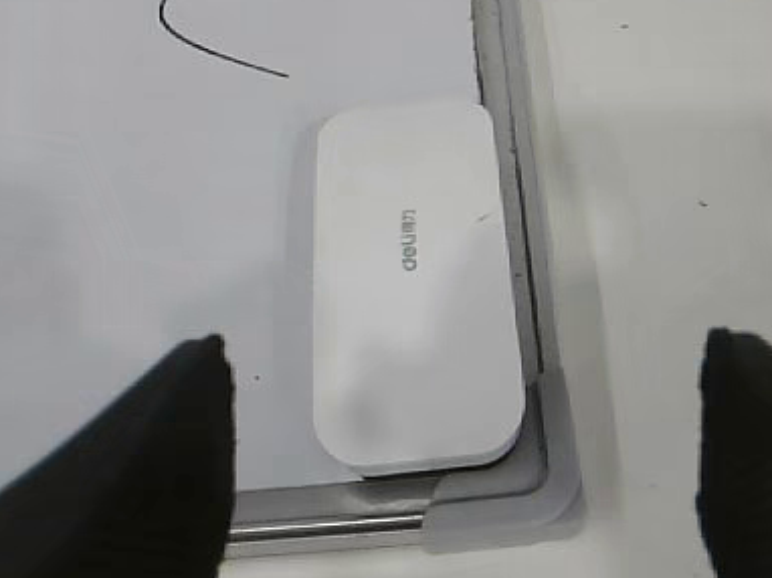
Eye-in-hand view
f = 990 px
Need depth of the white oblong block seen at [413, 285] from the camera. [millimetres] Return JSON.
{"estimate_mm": 315}
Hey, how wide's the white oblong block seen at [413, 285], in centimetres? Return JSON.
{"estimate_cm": 6.6}
